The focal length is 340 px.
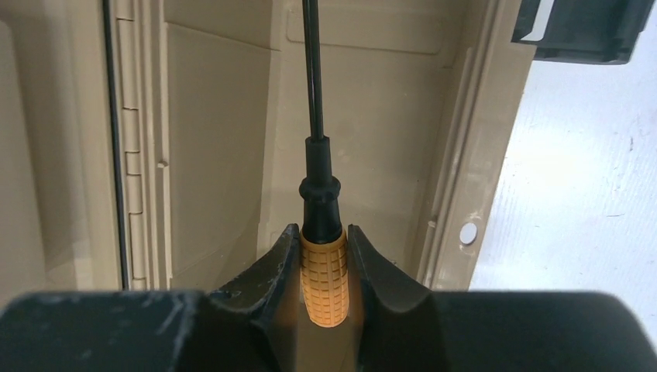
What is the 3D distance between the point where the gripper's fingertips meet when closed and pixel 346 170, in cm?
23.3

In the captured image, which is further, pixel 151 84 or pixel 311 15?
pixel 151 84

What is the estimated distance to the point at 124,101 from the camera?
0.758 ft

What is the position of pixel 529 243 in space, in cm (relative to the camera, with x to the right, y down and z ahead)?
(20.8, 5.9, 34.2)

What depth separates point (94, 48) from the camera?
0.703 ft

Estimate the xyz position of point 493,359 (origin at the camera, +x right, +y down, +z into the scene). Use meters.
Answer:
(0.014, 0.015, 0.028)

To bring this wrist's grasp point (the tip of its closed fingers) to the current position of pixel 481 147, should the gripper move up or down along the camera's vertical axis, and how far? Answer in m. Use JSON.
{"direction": "up", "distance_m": 0.039}

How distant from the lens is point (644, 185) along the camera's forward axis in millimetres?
301

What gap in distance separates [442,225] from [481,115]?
65mm

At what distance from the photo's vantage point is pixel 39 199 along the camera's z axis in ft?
0.72

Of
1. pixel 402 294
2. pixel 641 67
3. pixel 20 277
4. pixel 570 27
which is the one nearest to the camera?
pixel 402 294

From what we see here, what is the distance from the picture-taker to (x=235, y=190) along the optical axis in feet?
1.14

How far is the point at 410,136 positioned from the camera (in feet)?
1.15

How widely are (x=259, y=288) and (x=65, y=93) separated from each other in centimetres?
22.8

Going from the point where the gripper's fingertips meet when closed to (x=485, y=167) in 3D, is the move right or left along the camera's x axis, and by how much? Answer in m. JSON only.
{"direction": "right", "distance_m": 0.085}

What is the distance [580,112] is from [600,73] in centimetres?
3.5

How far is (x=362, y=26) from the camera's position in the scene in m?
0.34

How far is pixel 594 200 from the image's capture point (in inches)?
12.42

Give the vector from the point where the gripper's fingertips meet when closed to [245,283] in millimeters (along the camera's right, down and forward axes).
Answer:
(-19, 6, -69)

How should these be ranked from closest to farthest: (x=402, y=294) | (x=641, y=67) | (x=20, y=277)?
(x=402, y=294)
(x=20, y=277)
(x=641, y=67)

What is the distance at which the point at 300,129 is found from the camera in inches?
15.04

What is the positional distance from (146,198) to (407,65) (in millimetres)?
268

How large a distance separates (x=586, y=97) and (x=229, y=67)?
0.32 metres

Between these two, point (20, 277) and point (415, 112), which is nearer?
point (20, 277)

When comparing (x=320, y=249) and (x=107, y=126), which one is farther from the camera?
(x=107, y=126)

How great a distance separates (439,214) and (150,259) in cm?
22.7

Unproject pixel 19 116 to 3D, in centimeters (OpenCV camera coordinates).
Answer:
(-18.6, -4.2, 19.7)
